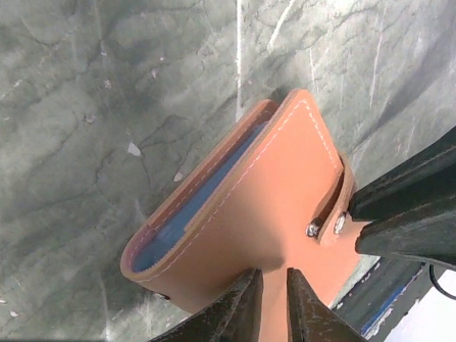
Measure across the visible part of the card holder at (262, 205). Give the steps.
True size ≈ 7.8 cm
Opposite edges: (191, 312), (339, 154)
Size in the image = √((339 - 191)² + (312 - 154)²) = 216 px
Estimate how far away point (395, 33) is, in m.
0.172
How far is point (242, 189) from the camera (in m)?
0.120
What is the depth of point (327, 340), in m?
0.083
